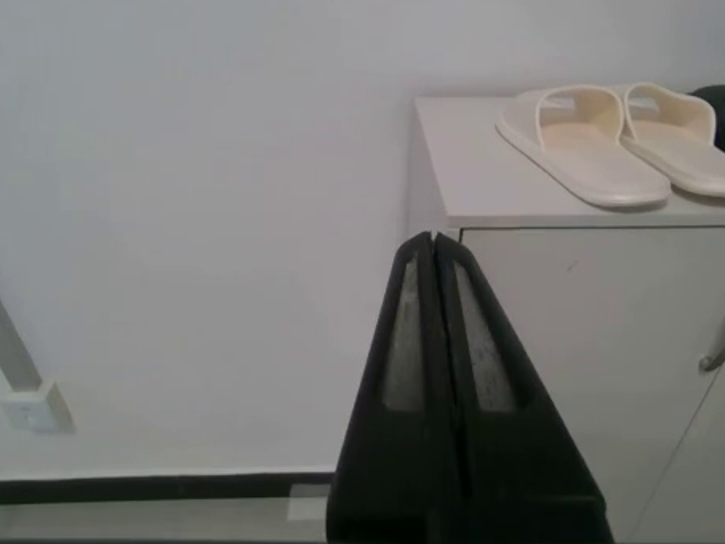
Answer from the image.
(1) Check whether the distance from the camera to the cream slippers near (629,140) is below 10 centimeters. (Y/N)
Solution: N.
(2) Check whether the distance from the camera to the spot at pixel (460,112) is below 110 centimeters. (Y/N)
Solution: Y.
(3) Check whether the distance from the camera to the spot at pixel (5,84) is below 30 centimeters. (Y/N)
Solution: N.
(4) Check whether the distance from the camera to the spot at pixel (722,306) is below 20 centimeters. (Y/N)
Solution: N.
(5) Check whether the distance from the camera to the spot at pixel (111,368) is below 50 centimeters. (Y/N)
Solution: N.
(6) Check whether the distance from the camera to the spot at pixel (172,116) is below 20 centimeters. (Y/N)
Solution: N.
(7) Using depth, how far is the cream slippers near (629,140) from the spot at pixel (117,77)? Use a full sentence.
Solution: A string stretched from the cream slippers near (629,140) to the spot at pixel (117,77) would measure 45.5 centimeters.
